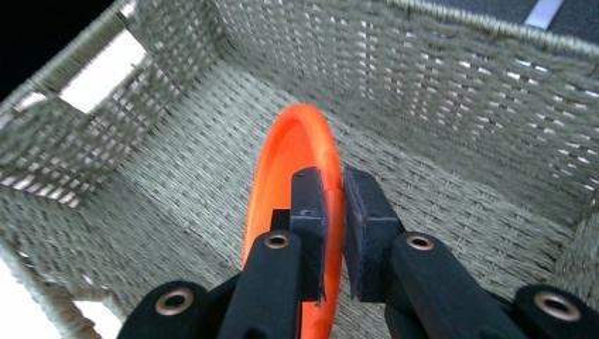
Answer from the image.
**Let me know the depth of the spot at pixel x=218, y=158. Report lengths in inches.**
12.1 in

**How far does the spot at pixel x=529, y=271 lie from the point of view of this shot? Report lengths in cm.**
21.5 cm

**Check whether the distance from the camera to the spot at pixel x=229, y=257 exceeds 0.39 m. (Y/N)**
N

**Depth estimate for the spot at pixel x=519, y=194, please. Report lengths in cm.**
23.5 cm

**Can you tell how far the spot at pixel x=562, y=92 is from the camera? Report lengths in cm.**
17.2 cm

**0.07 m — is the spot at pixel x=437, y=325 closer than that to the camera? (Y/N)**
Y

